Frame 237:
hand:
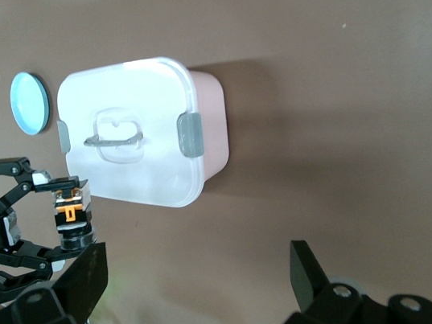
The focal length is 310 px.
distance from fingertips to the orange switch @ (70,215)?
24.6 cm
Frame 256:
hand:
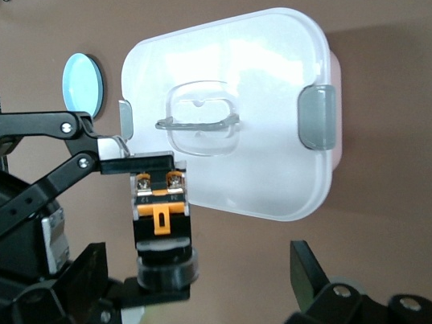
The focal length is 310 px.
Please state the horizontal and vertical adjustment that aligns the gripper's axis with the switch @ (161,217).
2.4 cm to the left / 0.4 cm up
